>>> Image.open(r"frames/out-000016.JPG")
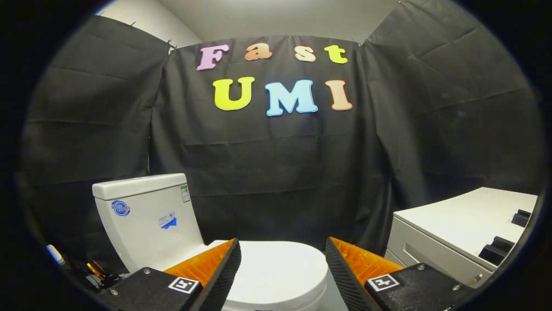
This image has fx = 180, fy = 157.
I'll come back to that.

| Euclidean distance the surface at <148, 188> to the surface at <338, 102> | 132.8 cm. |
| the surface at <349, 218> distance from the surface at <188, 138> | 133.3 cm. |
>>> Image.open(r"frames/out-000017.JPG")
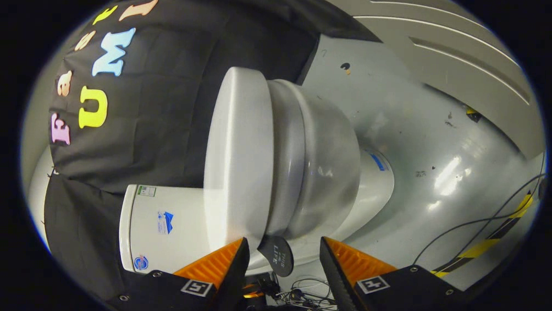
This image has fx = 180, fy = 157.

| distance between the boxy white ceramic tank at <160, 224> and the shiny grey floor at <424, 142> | 76.6 cm. |
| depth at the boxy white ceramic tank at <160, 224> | 40.3 cm. |
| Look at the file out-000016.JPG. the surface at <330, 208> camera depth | 115.7 cm. |
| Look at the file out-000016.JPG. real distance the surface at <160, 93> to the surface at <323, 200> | 159.8 cm. |
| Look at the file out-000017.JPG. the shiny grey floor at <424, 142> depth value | 35.0 cm. |
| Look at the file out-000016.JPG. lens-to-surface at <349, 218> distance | 115.8 cm. |
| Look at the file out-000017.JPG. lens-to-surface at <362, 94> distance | 55.8 cm. |
